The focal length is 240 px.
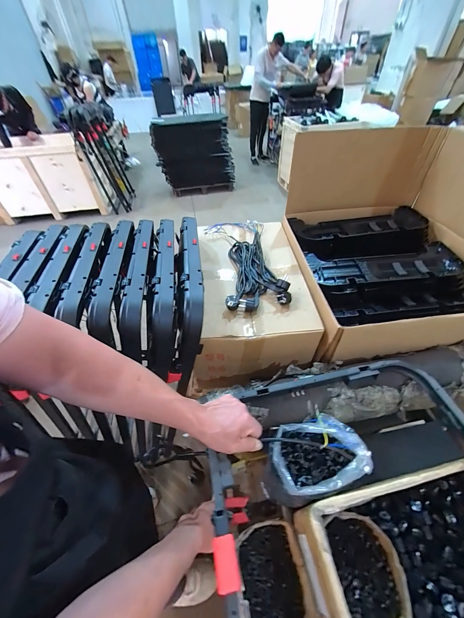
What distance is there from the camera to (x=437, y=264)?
0.740 meters

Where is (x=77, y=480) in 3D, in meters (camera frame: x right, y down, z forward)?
(-0.272, 0.303, 0.420)

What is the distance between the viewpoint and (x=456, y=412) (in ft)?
1.511

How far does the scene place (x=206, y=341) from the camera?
57.1 centimetres

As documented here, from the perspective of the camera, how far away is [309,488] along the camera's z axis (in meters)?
0.429

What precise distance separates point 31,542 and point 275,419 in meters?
0.419

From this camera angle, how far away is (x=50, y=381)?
30.8cm

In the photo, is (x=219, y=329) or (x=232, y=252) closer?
(x=219, y=329)

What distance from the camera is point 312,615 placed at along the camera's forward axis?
42.7 cm

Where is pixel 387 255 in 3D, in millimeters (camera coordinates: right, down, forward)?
(502, -171, 768)

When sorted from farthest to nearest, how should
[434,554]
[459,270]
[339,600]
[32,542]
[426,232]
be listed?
[426,232]
[459,270]
[434,554]
[339,600]
[32,542]

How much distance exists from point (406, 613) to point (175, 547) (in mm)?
396

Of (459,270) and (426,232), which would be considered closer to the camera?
(459,270)

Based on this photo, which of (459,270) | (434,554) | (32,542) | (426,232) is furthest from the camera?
(426,232)

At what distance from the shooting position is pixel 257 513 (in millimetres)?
552

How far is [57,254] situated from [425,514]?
104.2 centimetres

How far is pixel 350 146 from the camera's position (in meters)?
0.725

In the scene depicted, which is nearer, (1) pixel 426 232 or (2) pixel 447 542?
(2) pixel 447 542

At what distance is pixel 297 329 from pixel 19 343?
50.3 centimetres

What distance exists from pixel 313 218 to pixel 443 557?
984 millimetres

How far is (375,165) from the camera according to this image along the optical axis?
79.9 cm

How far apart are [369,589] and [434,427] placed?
0.442m

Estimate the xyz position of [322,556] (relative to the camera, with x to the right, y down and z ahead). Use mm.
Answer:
(142, 392, 375)
